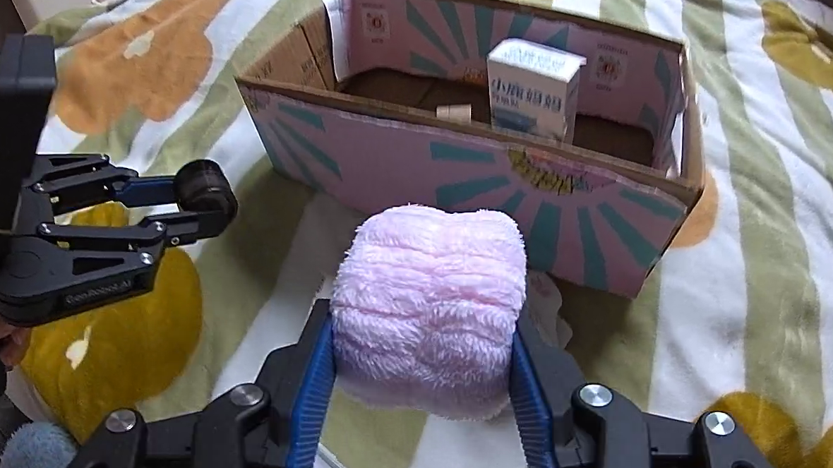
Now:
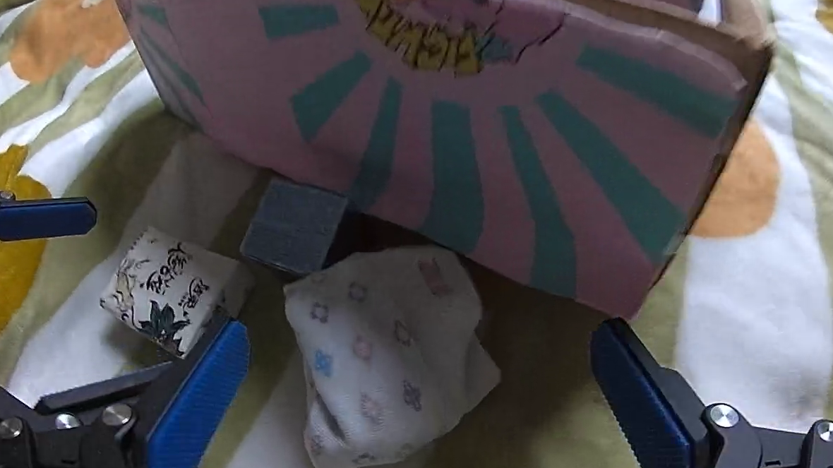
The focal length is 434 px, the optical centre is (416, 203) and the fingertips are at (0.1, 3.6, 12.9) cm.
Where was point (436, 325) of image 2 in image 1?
[544, 311]
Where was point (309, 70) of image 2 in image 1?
[457, 177]
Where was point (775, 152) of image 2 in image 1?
[716, 186]
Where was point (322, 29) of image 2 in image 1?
[483, 162]
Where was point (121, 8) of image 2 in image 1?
[249, 98]
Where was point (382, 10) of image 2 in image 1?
[523, 162]
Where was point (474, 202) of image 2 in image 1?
[553, 248]
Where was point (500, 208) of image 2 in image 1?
[568, 251]
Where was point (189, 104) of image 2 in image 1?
[316, 174]
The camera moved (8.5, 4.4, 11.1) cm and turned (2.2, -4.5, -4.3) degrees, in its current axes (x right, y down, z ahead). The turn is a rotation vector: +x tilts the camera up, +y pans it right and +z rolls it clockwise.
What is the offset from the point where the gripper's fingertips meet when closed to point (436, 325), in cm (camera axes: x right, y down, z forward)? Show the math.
Same point in image 1: (544, 311)
Lens distortion: too large to triangulate
Depth: about 12.4 cm
Right of the camera = (x - centre x) * depth / focal length = (436 - 416) * 12.4 / 434 = 0.6 cm
Down from the camera = (y - centre y) * depth / focal length = (325 - 203) * 12.4 / 434 = 3.5 cm
Offset = (right, down, depth) - fingertips = (0.6, 3.5, 12.4) - (0.1, 3.6, 12.9) = (0.5, -0.1, -0.5) cm
Between the fingers? yes
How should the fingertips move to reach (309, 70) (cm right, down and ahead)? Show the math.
Same point in image 1: (457, 177)
Lens distortion: small
Corrected for the turn = (457, 177) rotated by (-2.2, 4.5, 4.3) degrees = (493, 198)
Parallax in x = 493 - 309 = 184 px
Pixels from centre = 493 - 416 = 77 px
Depth = (focal length * move right - pixels from centre * move ahead) / parallax = (434 * 8.5 - 77 * 11.1) / 184 = (3689 - 854.7) / 184 = 2834.3 / 184 = 15.4 cm
Right of the camera: about -4.0 cm
Down from the camera: about -5.0 cm
Offset = (right, down, depth) - fingertips = (-4.0, -5.0, 15.4) - (0.1, 3.6, 12.9) = (-4.1, -8.6, 2.5) cm
Between the fingers? no
